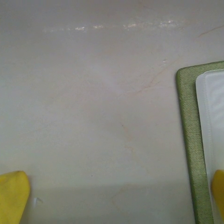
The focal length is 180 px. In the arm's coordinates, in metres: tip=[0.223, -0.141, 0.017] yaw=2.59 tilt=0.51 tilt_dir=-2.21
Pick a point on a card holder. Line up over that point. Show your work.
Card holder: pixel (190, 140)
Going straight down, the gripper lands at: (119, 177)
Gap right in the picture ≈ 0.039 m
Gap up in the picture ≈ 0.019 m
Picture right, in the arm's axes = (cos(yaw), sin(yaw)) = (cos(2.59), sin(2.59)) = (-0.852, 0.524)
Picture up, in the arm's axes = (-sin(yaw), cos(yaw)) = (-0.524, -0.852)
Move = gap right * picture right + gap up * picture up = 0.039 * (-0.852, 0.524) + 0.019 * (-0.524, -0.852) = (-0.043, 0.004) m
Target = tip + move = (0.223, -0.141) + (-0.043, 0.004) = (0.180, -0.137) m
Distance to move = sqrt((-0.043)^2 + 0.004^2) = 0.043 m
Lined up already (within 0.02 m)? 0.043 >= 0.02, so no
